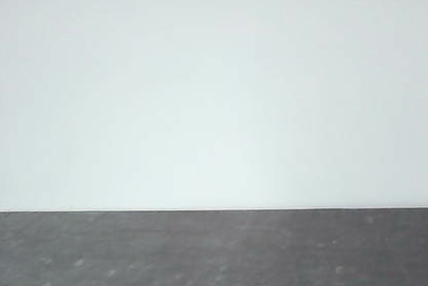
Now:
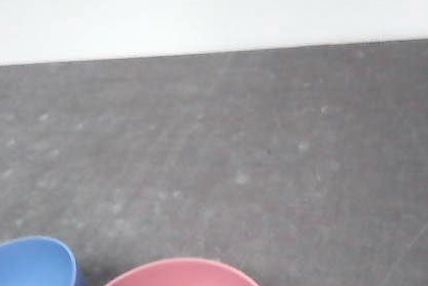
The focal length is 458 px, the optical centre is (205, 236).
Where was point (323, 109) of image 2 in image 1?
[338, 269]
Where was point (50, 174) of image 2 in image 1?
out of view
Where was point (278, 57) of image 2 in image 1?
[295, 218]
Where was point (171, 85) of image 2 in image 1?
[197, 238]
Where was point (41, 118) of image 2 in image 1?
[76, 264]
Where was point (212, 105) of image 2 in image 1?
[234, 259]
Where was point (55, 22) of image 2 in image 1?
[98, 179]
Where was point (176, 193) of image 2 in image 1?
out of view
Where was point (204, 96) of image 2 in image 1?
[227, 250]
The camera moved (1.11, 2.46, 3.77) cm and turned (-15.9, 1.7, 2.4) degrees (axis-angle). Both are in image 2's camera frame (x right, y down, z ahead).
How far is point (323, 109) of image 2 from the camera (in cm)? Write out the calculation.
Same point in image 1: (338, 269)
Lens distortion: small
Corrected for the turn = (338, 269) rotated by (15.9, -1.7, -2.4) degrees = (324, 135)
Disparity in y = 135 − 109 = 26 px
Pixels from centre = 135 − 236 = -101 px
Depth = (focal length × move down − pixels from centre × move ahead) / disparity = (458 × 2.46 − (-101) × 3.77) / 26 = (1126.68 − (-380.77)) / 26 = 1507.45 / 26 = 58.0 cm
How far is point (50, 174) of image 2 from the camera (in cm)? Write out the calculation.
Same point in image 1: out of view, so can't triangulate
Estimated depth ≈ 59.0 cm
